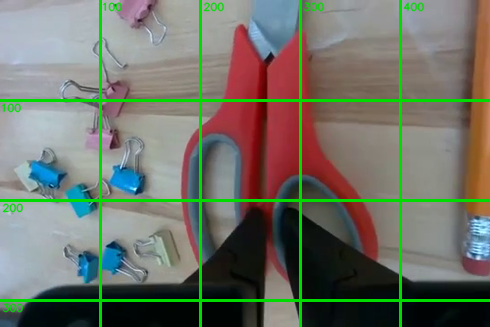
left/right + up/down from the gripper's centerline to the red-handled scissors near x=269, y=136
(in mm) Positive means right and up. [-3, +34]
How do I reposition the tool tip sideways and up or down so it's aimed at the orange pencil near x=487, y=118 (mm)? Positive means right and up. [+49, +42]
